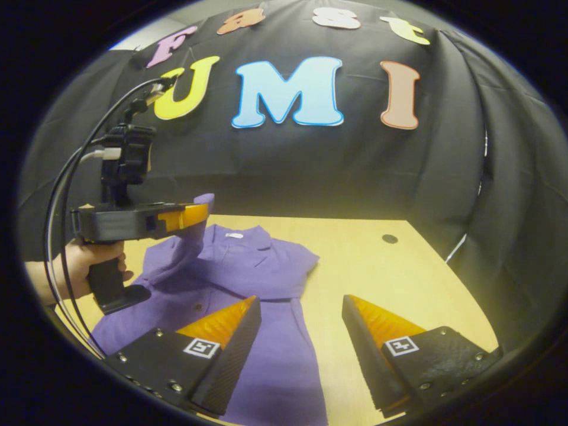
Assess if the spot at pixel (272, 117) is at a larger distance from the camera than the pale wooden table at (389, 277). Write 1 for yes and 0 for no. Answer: 1
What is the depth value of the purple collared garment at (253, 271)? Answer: 0.411 m
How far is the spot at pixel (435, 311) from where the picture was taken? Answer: 0.243 m
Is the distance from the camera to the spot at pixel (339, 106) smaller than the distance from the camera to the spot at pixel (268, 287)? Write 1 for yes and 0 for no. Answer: 0
